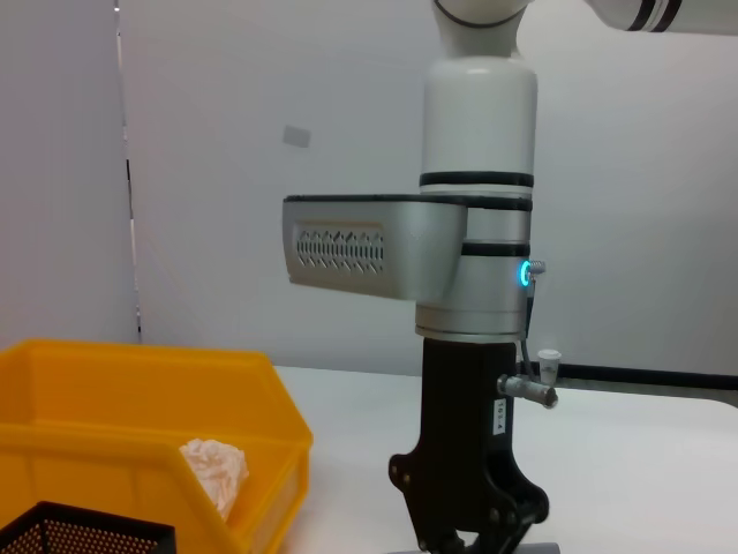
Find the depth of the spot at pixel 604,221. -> About 245.4 cm
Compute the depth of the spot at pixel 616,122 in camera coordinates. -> About 233.7 cm
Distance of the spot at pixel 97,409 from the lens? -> About 51.0 cm
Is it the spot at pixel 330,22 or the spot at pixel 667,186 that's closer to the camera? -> The spot at pixel 330,22
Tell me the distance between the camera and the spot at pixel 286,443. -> About 48.5 cm
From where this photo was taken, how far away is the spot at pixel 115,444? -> About 36.2 cm
